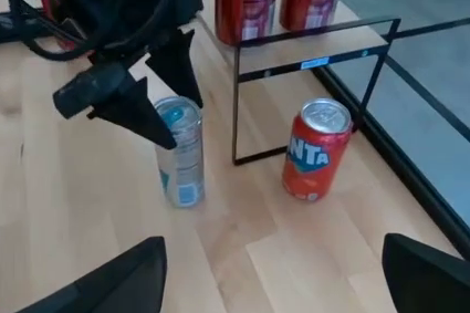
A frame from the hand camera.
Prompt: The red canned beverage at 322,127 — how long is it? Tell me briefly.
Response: Estimated 12.6 cm.

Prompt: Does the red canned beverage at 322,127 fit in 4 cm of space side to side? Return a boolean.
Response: false

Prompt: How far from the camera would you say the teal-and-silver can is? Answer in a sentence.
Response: The teal-and-silver can sits about 39.3 cm away.

